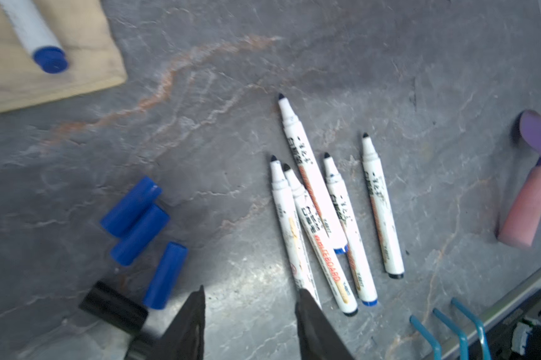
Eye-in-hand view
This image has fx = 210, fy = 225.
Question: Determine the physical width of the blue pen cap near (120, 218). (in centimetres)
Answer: Around 1.3 cm.

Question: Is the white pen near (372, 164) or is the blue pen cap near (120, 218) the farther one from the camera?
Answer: The white pen.

